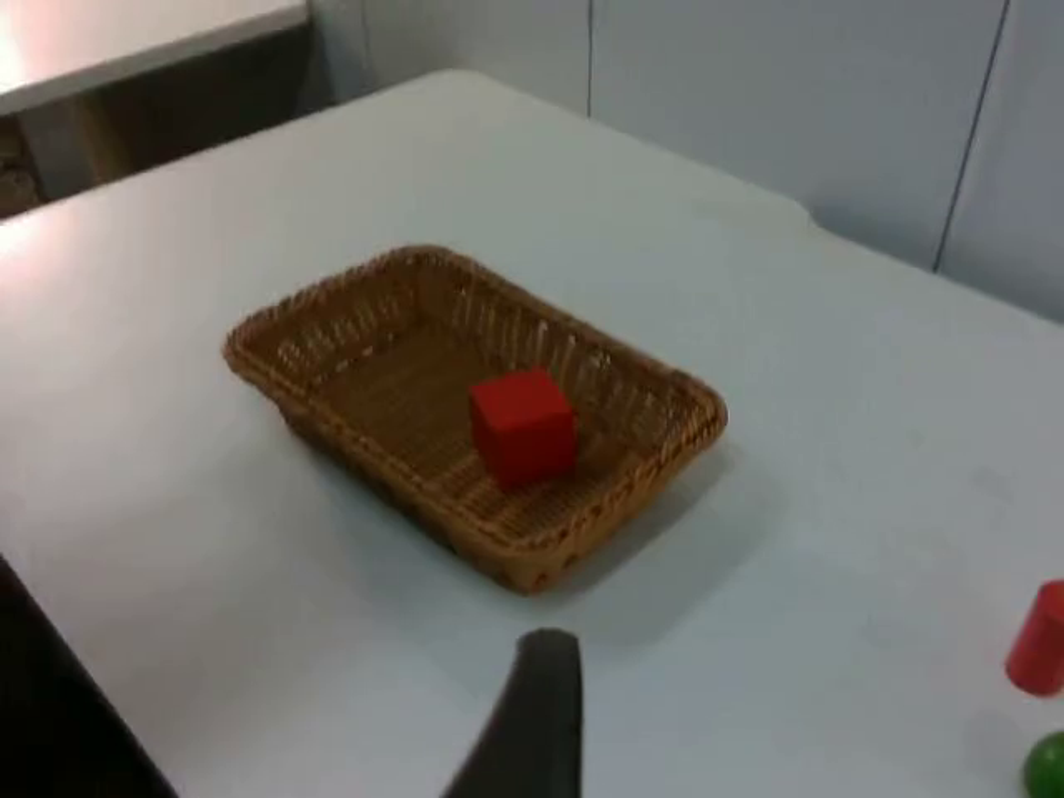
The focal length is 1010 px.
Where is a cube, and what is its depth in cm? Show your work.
Position in the image: (524, 426)
Endpoints: (508, 372), (540, 481)
Span in the image = √((540 - 508)² + (481 - 372)²) = 114 px
Physical span ≈ 6.9 cm
Distance from the camera = focal length × physical span / span in the image = 1010 × 6.9 / 114 = 61.1 cm
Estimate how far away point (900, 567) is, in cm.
57.8
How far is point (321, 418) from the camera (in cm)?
59.0
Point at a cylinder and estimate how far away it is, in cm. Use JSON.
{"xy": [1039, 635], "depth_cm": 48.7}
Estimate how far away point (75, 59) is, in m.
1.22
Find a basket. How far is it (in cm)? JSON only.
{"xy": [318, 300], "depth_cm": 69.7}
